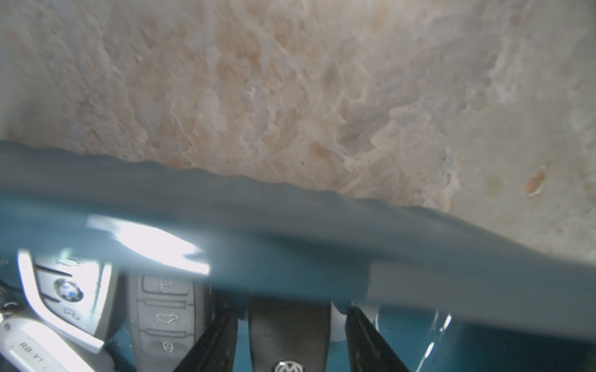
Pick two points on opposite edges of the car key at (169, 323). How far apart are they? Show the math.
True size ≈ 3.0 cm
Opposite edges: (130, 323), (209, 323)
Size in the image = 209 − 130 = 79 px
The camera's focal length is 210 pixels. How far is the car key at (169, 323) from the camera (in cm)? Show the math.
Depth = focal length × true size ÷ size in the image = 210 × 3.0 ÷ 79 = 8.0 cm
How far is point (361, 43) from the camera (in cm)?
7.2
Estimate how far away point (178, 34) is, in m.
0.073
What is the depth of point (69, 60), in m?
0.076
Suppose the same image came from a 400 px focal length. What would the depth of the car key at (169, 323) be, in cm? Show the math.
Depth = focal length × true size ÷ size in the image = 400 × 3.0 ÷ 79 = 15.2 cm
